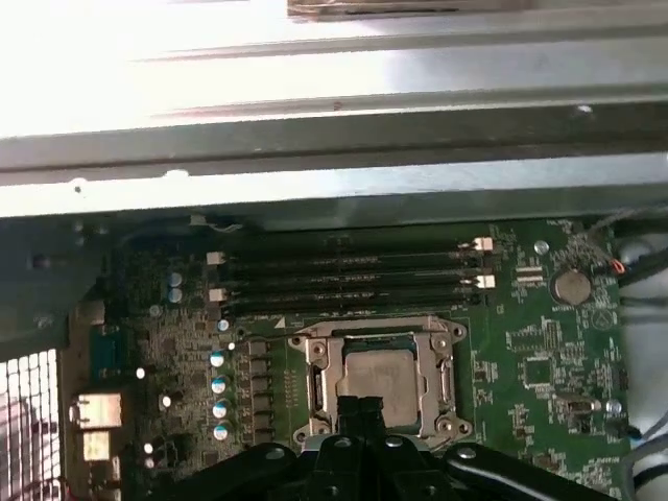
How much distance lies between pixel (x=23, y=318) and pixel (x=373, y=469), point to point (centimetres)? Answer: Around 14.8 centimetres
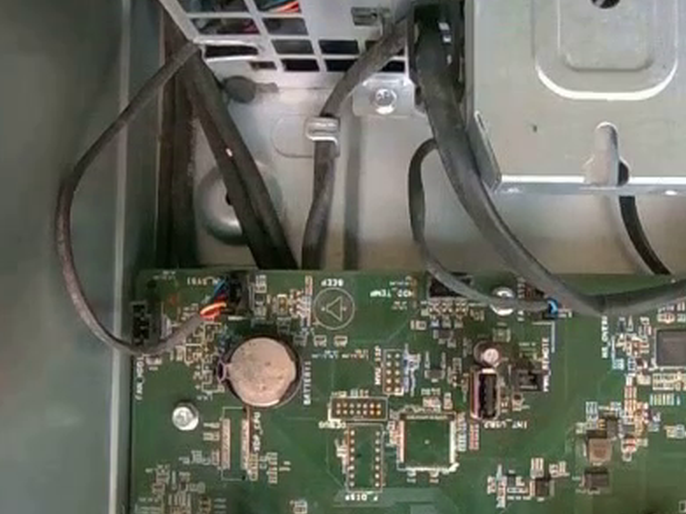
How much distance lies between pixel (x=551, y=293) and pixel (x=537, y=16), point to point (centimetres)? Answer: Around 6.9 centimetres
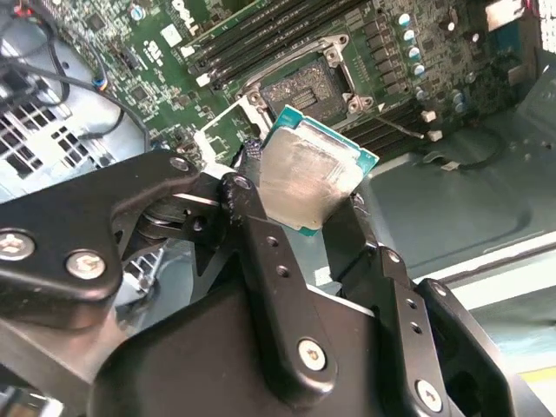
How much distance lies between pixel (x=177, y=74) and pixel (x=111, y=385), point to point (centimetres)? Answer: Around 27.5 centimetres
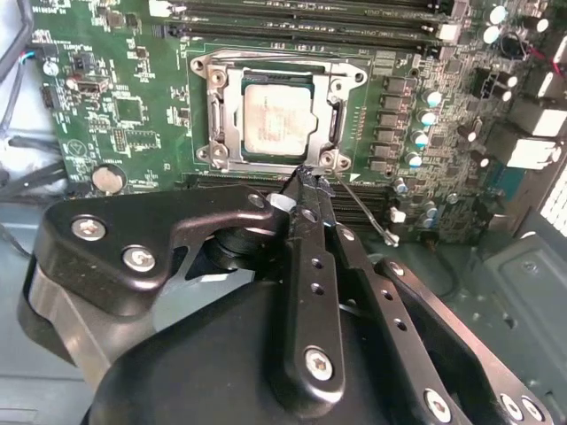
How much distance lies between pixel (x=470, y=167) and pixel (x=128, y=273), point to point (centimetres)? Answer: Around 23.5 centimetres
